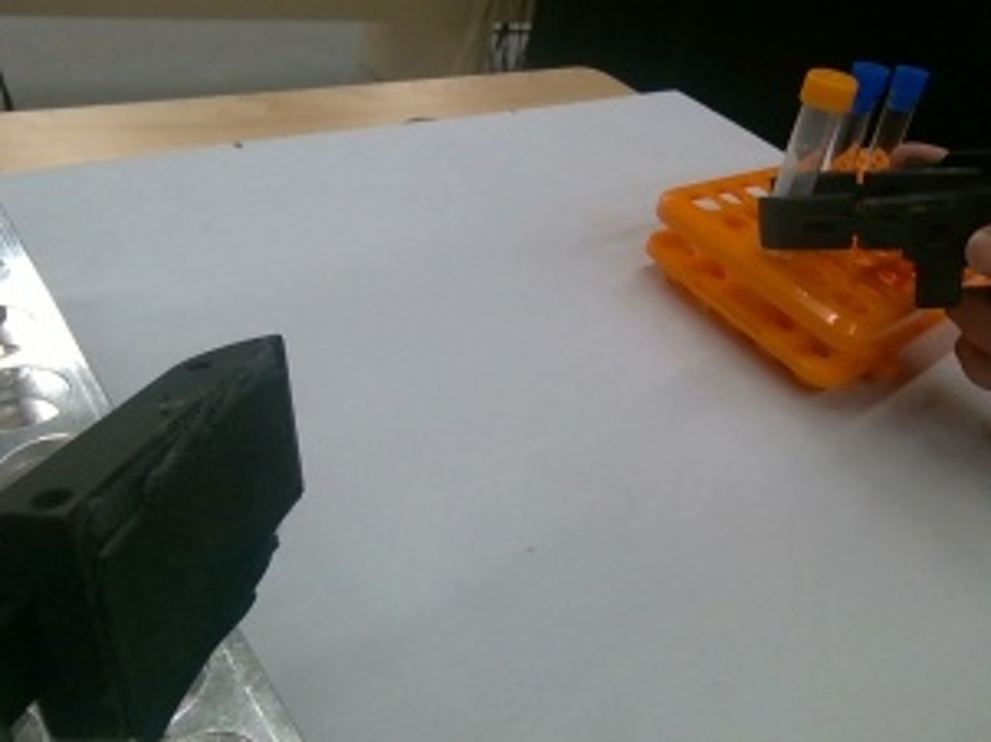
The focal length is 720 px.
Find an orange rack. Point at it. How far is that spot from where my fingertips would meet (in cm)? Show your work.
Where the fingertips would meet: pixel (630, 395), depth ≈ 11.4 cm
Orange rack: pixel (818, 303), depth ≈ 31.2 cm
Ahead = object depth - fingertip depth = 31.2 - 11.4 = 19.8 cm
Right of the fingertips ≈ 9.9 cm
Down from the fingertips ≈ -2.7 cm
Distance = sqrt(ahead^2 + right^2 + down^2) = sqrt(19.8^2 + 9.9^2 + (-2.7)^2) = 22.3 cm
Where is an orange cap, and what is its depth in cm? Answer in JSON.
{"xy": [828, 87], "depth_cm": 28.5}
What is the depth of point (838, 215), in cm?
29.7
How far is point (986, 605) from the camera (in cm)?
26.6
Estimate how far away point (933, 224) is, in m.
0.271
